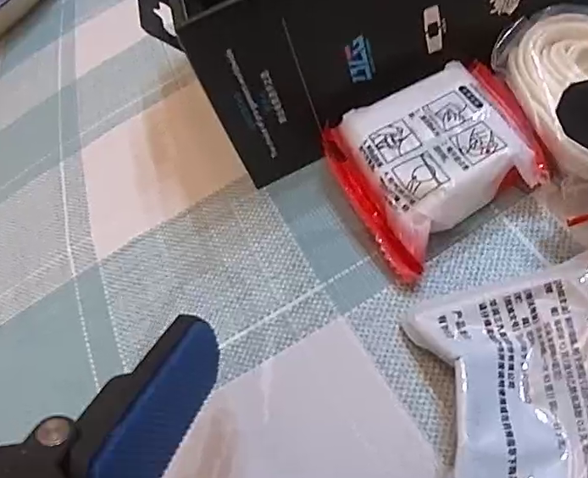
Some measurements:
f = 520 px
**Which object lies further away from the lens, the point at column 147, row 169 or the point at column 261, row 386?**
point at column 147, row 169

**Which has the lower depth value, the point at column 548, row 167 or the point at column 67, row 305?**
point at column 548, row 167

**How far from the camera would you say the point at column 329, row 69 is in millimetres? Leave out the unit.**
167

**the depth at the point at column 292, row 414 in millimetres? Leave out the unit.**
148

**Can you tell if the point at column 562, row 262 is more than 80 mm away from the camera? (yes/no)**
yes

